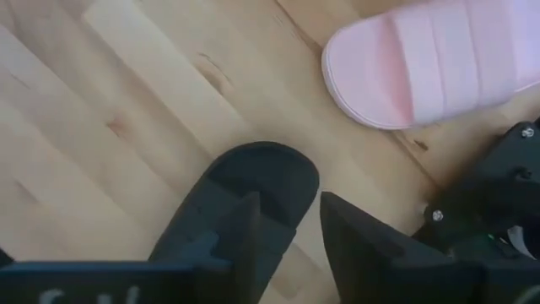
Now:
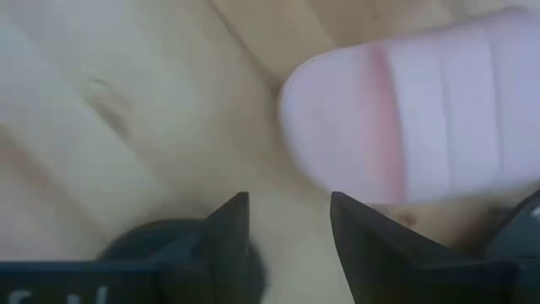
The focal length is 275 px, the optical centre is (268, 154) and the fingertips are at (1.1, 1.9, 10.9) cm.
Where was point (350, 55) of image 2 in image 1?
[369, 23]
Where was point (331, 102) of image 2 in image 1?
[357, 56]
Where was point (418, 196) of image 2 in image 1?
[422, 116]
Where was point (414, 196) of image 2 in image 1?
[419, 116]
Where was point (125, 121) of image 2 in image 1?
[222, 81]
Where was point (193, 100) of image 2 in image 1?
[264, 64]
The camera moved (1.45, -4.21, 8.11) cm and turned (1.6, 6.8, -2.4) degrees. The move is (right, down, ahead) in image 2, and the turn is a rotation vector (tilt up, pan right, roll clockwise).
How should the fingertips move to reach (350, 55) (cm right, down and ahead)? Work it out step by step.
In image 1: (369, 23)
Lens distortion: small
With the camera's turn undone = (369, 23) rotated by (-1.6, -6.8, 2.4) degrees = (337, 40)
Parallax in y = 40 - 55 = -15 px
Pixels from centre = 40 - 154 = -114 px
Depth = (focal length * move down - pixels from centre * move ahead) / parallax = (275 * (-4.21) - (-114) * 8.11) / (-15) = (-1157.75 - (-924.54)) / (-15) = -233.21 / (-15) = 15.5 cm
Right of the camera = (x - centre x) * depth / focal length = (350 - 268) * 15.5 / 275 = 4.6 cm
Down from the camera = (y - centre y) * depth / focal length = (55 - 154) * 15.5 / 275 = -5.6 cm
From the fingertips = (right, down, depth) - fingertips = (4.6, -5.6, 15.5) - (1.1, 1.9, 10.9) = (3.5, -7.5, 4.6) cm
Would the fingertips close on that exact spot? no
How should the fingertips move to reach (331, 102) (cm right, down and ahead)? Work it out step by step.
In image 1: (357, 56)
Lens distortion: small
With the camera's turn undone = (357, 56) rotated by (-1.6, -6.8, 2.4) degrees = (325, 70)
Parallax in y = 70 - 102 = -32 px
Pixels from centre = 70 - 154 = -84 px
Depth = (focal length * move down - pixels from centre * move ahead) / parallax = (275 * (-4.21) - (-84) * 8.11) / (-32) = (-1157.75 - (-681.24)) / (-32) = -476.51 / (-32) = 14.9 cm
Right of the camera = (x - centre x) * depth / focal length = (331 - 268) * 14.9 / 275 = 3.4 cm
Down from the camera = (y - centre y) * depth / focal length = (102 - 154) * 14.9 / 275 = -2.8 cm
From the fingertips = (right, down, depth) - fingertips = (3.4, -2.8, 14.9) - (1.1, 1.9, 10.9) = (2.3, -4.7, 4.0) cm
Would the fingertips close on that exact spot? no
